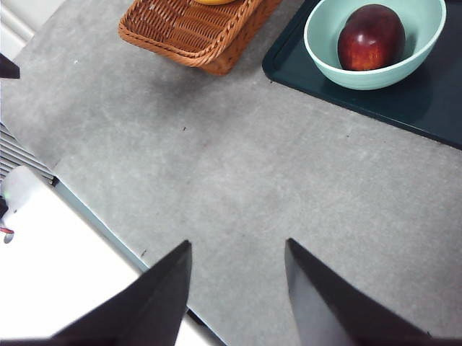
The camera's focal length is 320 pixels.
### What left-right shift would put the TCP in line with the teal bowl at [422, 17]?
17.2 centimeters right

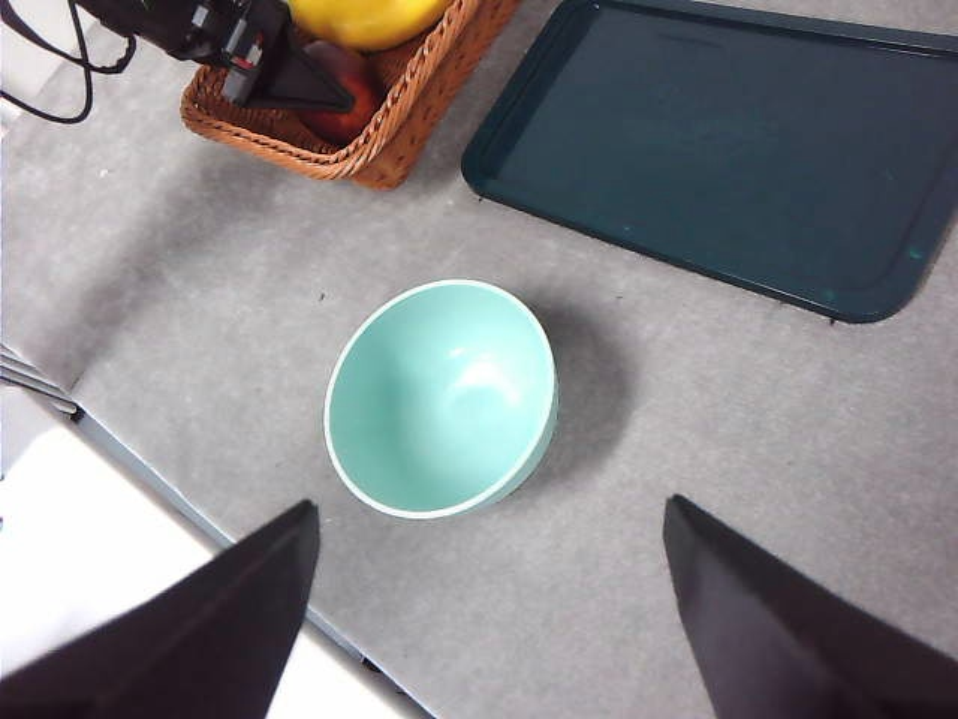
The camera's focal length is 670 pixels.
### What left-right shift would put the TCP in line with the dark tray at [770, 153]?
14.8 centimeters right

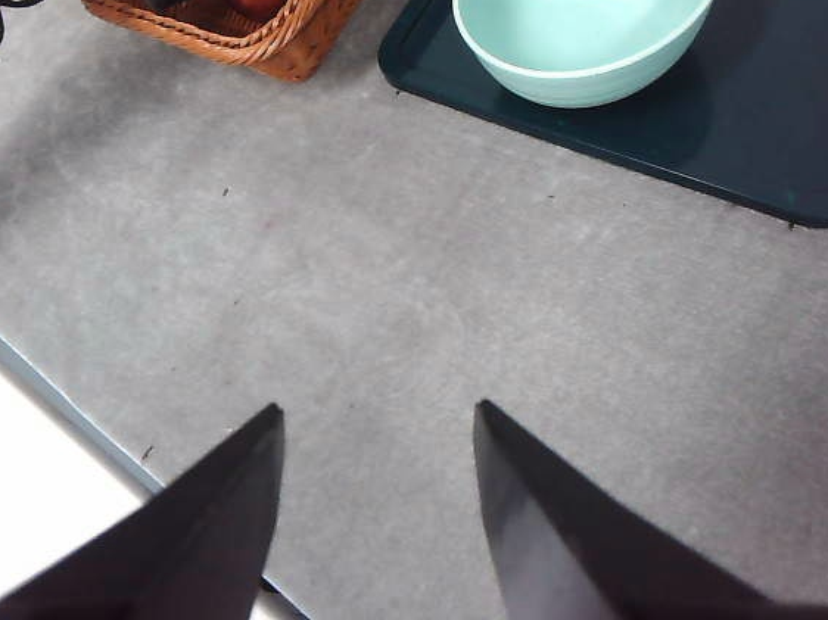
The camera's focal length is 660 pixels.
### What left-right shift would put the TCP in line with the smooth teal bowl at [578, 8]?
11.1 centimeters right

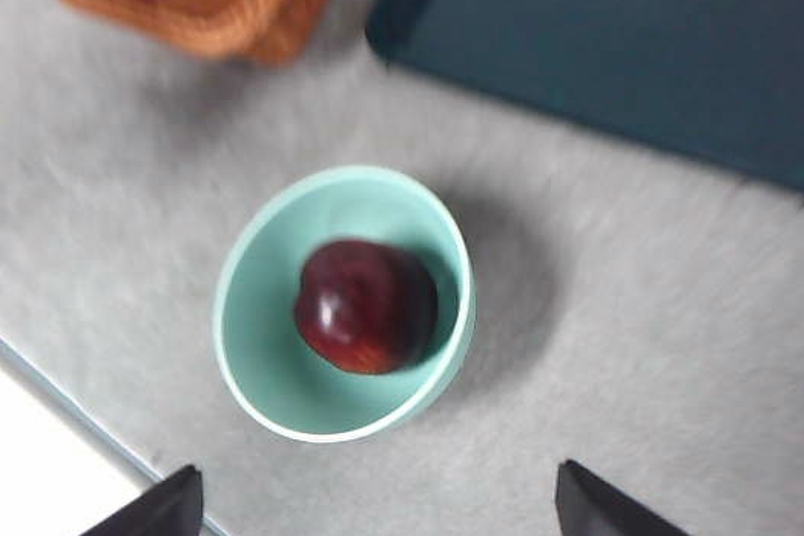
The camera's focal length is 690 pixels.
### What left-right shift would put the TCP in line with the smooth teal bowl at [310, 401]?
3.1 centimeters left

